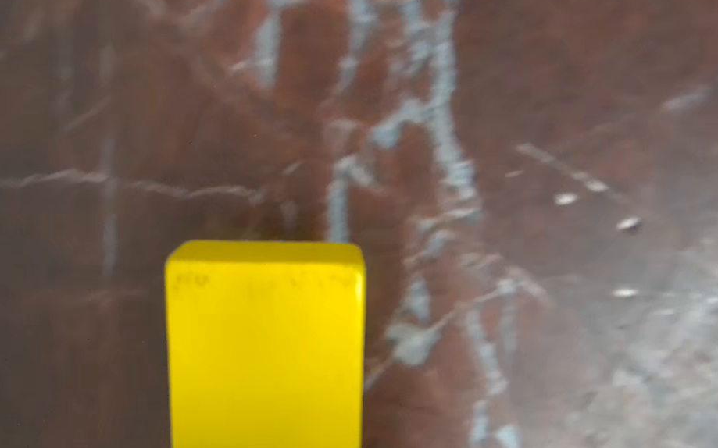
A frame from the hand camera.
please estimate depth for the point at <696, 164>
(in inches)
Maybe 3.9 in.

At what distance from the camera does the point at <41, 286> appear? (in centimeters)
It's 10.4 cm away.

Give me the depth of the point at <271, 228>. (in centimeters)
10.2 cm from the camera.

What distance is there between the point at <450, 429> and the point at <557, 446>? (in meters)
About 0.019 m.

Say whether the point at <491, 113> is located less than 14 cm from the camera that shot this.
Yes

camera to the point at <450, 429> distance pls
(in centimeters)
Roughly 10.6 cm from the viewpoint.

